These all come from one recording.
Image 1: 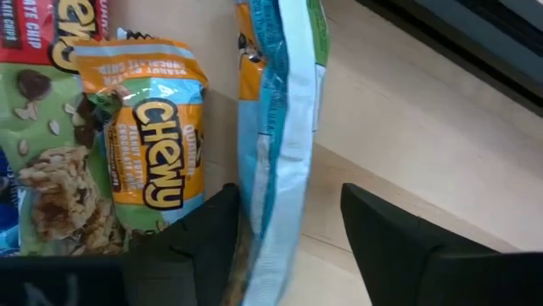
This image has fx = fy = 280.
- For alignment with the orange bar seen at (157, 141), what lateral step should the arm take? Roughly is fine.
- Left 5 centimetres
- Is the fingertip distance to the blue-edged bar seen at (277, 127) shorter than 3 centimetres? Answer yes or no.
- No
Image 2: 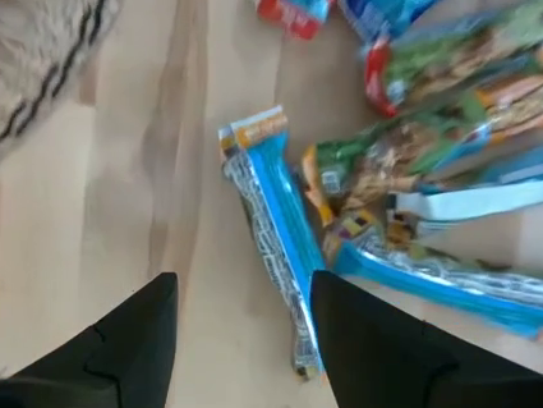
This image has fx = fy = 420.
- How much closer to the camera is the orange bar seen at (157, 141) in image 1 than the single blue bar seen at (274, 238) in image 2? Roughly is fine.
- 10 centimetres
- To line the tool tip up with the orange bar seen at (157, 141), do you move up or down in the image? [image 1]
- Up
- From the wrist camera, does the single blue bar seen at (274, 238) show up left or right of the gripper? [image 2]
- Right
